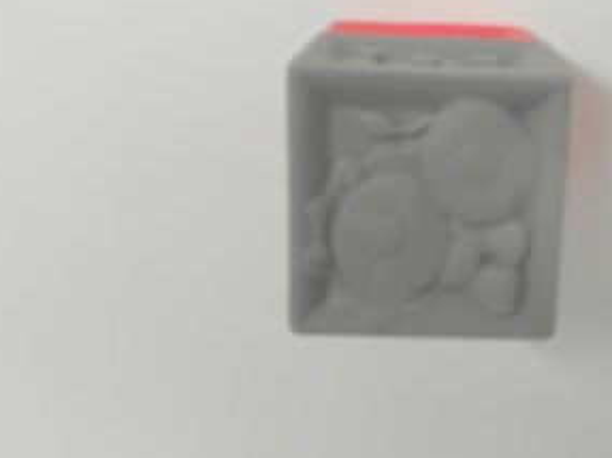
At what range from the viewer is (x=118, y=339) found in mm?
336

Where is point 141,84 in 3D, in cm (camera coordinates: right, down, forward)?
(-4.5, -4.1, 31.3)

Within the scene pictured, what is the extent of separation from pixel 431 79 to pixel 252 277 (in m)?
0.14

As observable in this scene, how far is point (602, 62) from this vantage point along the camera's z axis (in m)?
0.29

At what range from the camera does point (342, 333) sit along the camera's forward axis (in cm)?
21.3

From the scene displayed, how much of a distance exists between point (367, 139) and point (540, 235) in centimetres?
3.8

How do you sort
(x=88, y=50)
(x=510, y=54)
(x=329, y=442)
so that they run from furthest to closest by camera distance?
(x=329, y=442) > (x=88, y=50) > (x=510, y=54)

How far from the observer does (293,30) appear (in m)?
0.30

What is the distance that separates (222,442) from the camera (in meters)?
0.34

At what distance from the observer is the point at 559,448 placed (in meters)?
0.33

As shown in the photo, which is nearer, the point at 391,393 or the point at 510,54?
the point at 510,54

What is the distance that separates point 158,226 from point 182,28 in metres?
0.06

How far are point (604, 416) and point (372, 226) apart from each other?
150 mm

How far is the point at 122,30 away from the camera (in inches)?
12.20

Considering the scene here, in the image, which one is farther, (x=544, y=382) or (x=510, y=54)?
(x=544, y=382)

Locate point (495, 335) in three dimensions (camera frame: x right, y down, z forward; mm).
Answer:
(37, 21, 210)

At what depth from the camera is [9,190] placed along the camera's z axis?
1.072 ft

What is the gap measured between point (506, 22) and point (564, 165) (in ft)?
0.34

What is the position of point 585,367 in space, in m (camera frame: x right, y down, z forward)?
(0.084, 0.042, 0.320)

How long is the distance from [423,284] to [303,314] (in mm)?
24

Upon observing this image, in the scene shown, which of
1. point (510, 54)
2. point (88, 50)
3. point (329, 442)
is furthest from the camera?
point (329, 442)

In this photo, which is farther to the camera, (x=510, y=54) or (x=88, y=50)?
(x=88, y=50)

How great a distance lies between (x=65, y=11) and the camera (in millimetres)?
310
